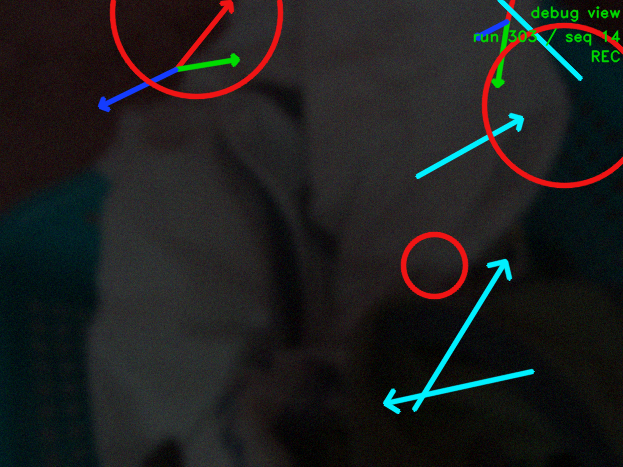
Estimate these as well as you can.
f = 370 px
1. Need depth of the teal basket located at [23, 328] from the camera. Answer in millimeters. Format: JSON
{"estimate_mm": 191}
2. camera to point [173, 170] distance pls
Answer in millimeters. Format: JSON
{"estimate_mm": 169}
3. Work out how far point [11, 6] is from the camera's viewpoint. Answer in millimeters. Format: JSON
{"estimate_mm": 197}
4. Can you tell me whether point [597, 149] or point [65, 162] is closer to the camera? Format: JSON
{"estimate": "point [597, 149]"}
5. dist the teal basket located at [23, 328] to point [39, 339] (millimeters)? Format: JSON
{"estimate_mm": 9}
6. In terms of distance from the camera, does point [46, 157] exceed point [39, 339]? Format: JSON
{"estimate": true}
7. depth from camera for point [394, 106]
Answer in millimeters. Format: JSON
{"estimate_mm": 180}
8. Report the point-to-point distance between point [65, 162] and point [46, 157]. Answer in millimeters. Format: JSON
{"estimate_mm": 12}
